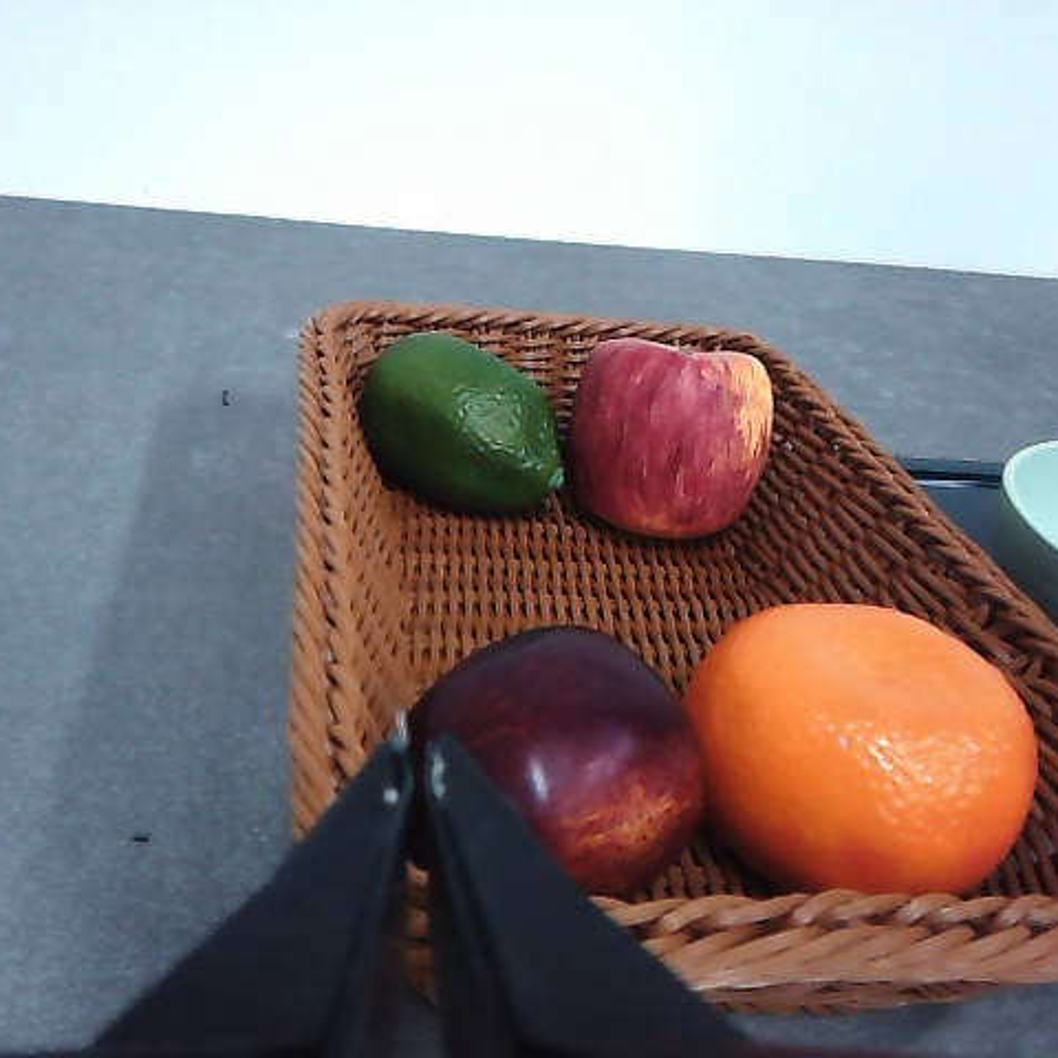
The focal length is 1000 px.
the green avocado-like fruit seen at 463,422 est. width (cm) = 8
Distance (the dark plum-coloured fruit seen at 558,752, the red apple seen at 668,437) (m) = 0.16
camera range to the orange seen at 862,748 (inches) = 8
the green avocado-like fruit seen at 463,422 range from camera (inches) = 14
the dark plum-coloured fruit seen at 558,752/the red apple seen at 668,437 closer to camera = dark plum-coloured fruit
